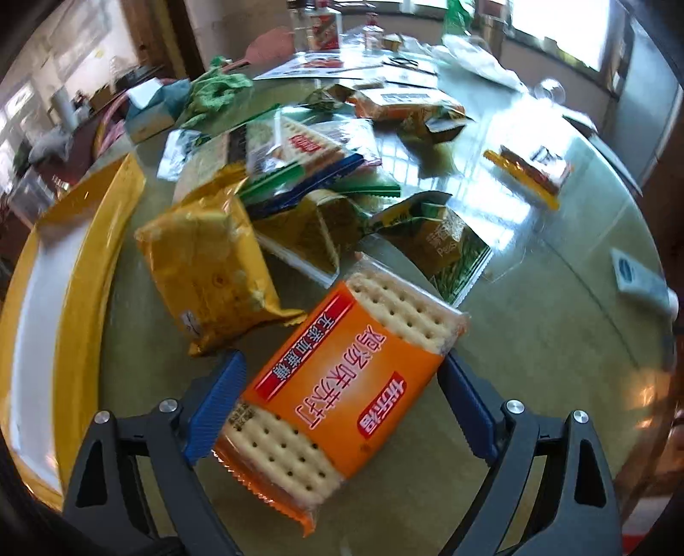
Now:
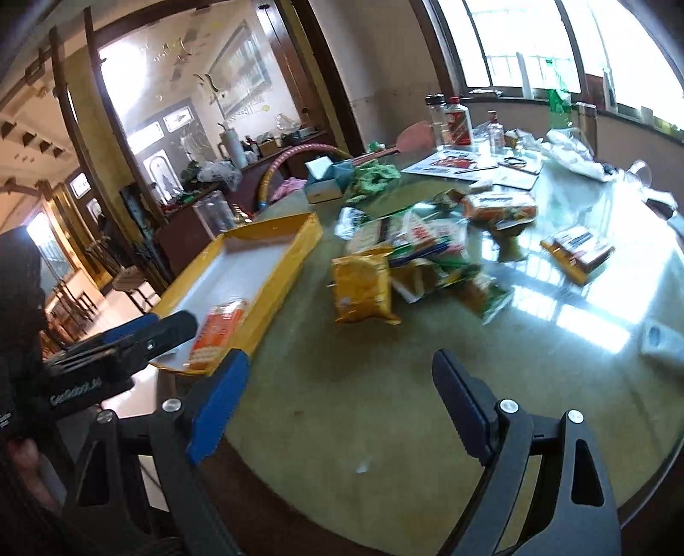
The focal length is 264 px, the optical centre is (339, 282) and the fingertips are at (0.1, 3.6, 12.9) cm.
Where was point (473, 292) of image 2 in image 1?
[435, 245]
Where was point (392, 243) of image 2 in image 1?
[259, 167]
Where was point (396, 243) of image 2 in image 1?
[267, 167]
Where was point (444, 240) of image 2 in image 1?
[353, 150]
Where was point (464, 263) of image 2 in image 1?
[391, 186]
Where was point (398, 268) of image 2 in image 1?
[277, 217]
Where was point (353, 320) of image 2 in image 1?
[220, 344]
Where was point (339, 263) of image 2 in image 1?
[146, 241]
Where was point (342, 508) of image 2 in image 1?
out of view
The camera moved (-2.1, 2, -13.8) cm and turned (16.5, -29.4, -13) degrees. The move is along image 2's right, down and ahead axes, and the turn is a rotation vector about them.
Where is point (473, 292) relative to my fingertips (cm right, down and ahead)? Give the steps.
Same point in image 1: (435, 245)
Lens distortion: small
With the camera's turn undone = (435, 245) rotated by (-16.5, 29.4, 13) degrees = (650, 378)
Shift in x = 650 - 473 = 177 px
Pixels from centre = 650 - 339 = 311 px
Depth = (focal length × move right - pixels from centre × move ahead) / shift = (264 × (-2.1) - 311 × (-13.8)) / 177 = (-554.4 - (-4291.8)) / 177 = 3737.4 / 177 = 21.1 cm
Right of the camera ≈ 11.8 cm
Down from the camera ≈ 0.9 cm
Offset = (right, down, depth) - fingertips = (11.8, 0.9, 21.1) - (0.1, 3.6, 12.9) = (11.7, -2.7, 8.2) cm
If I closed now, would that point be between the fingertips? no
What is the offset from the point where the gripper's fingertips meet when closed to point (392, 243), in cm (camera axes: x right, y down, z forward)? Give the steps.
Same point in image 1: (259, 167)
Lens distortion: too large to triangulate
Depth by eye ≈ 26.0 cm
Right of the camera = (x - centre x) × depth / focal length = (392 - 339) × 26.0 / 264 = 5.2 cm
Down from the camera = (y - centre y) × depth / focal length = (243 - 282) × 26.0 / 264 = -3.8 cm
Offset = (right, down, depth) - fingertips = (5.2, -3.8, 26.0) - (0.1, 3.6, 12.9) = (5.1, -7.4, 13.1) cm
If I closed now, would that point be between the fingertips? no
